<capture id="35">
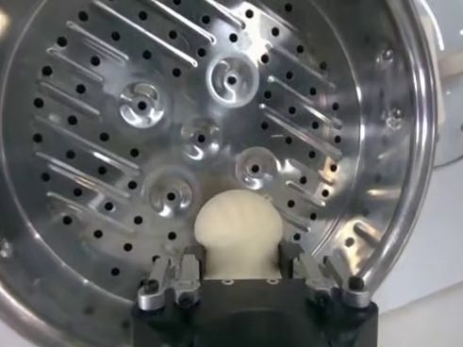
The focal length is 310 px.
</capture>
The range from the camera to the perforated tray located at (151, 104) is 0.234 m.
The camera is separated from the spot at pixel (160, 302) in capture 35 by 0.141 m.
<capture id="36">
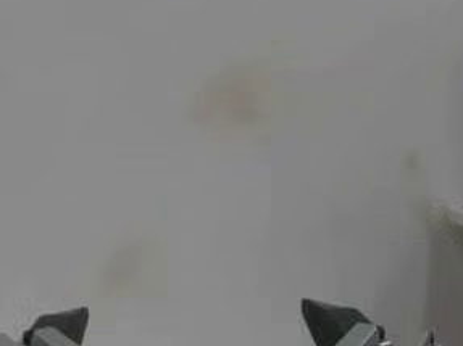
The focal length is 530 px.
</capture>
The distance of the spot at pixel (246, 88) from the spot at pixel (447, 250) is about 0.329 m.
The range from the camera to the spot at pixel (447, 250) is 0.700 m.
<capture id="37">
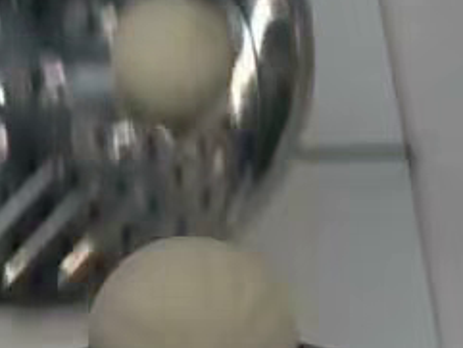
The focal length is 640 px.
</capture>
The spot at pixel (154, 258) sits 0.221 m from the camera.
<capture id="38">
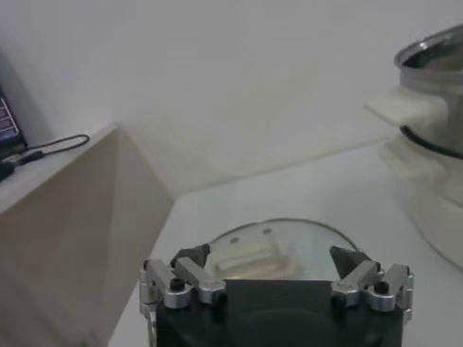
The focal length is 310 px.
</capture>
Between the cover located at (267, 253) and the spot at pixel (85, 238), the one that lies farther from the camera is the spot at pixel (85, 238).
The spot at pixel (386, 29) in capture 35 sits 0.209 m from the camera.
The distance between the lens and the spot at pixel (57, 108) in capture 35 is 0.220 m.
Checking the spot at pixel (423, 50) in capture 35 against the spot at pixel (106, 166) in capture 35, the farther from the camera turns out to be the spot at pixel (106, 166) in capture 35.
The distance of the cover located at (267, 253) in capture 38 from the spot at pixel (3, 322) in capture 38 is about 1.004 m.
